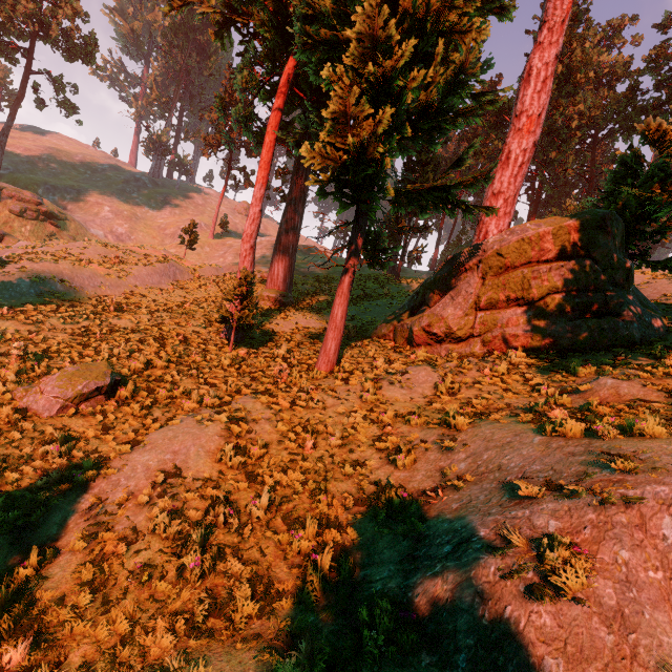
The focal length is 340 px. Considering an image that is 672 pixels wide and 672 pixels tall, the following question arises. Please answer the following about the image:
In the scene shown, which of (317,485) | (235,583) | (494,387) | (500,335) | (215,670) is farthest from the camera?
(500,335)

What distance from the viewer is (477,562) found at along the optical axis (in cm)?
353

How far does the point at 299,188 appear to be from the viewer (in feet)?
78.5

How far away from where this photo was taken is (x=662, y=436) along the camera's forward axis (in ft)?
15.1

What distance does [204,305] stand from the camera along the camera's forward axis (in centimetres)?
2042

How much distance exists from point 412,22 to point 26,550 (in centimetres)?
1486

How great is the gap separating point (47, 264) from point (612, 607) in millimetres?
24685

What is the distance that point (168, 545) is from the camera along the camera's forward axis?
5113mm

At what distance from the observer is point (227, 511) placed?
550 centimetres

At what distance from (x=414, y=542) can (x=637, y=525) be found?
98.3 inches

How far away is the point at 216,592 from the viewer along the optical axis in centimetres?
449

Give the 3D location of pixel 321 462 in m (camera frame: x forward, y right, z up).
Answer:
(6.68, -0.28, -2.51)

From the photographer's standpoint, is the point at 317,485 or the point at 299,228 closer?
the point at 317,485

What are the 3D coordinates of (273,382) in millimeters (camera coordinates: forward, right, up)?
(10688, -1987, -1486)

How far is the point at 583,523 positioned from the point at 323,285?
3039 centimetres

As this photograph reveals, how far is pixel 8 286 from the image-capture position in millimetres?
16500

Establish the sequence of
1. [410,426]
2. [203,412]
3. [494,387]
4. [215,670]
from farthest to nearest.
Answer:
1. [494,387]
2. [203,412]
3. [410,426]
4. [215,670]

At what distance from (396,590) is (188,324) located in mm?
15350

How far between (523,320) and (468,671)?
11878mm

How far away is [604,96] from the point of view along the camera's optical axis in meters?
41.8

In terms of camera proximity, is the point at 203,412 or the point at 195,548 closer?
the point at 195,548

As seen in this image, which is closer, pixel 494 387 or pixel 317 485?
pixel 317 485

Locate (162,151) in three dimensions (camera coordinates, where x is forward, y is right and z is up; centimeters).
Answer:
(6606, -3417, 3623)
